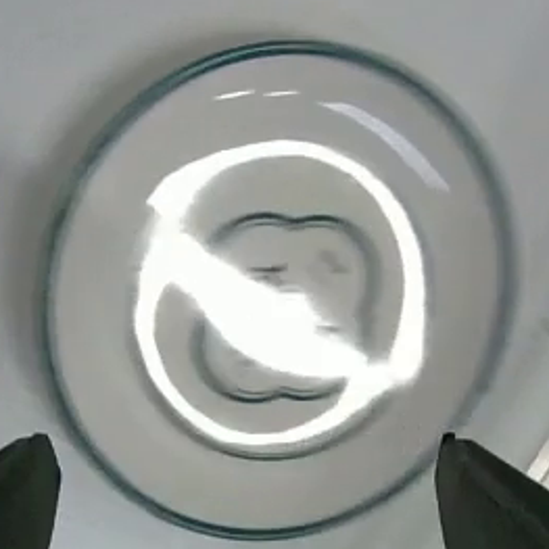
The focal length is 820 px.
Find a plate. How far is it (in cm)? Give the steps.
Pixel: (278, 297)
Endpoints: (279, 42), (279, 537)
Size in the image = 537 - 42 = 495 px
Physical size ~ 18.6 cm
Distance from the camera = focal length * physical size / size in the image = 820 * 18.6 / 495 = 30.8 cm
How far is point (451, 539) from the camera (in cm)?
14.1
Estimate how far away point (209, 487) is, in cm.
31.3
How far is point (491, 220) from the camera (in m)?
0.33
